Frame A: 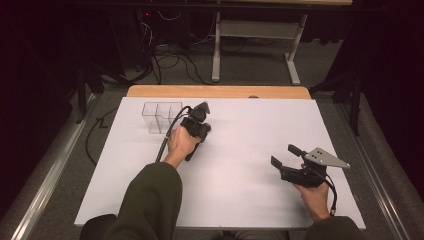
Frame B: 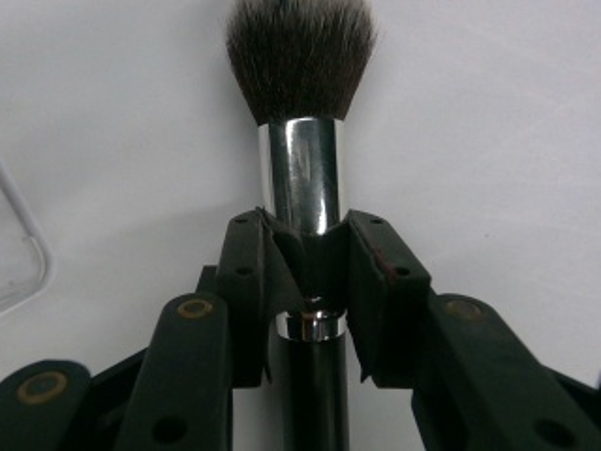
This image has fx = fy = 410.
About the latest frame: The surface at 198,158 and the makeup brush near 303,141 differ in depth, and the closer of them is the makeup brush near 303,141.
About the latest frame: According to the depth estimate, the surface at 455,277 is 117 mm from the camera.
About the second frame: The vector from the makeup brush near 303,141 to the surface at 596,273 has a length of 98 mm.
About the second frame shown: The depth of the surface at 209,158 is 109 mm.
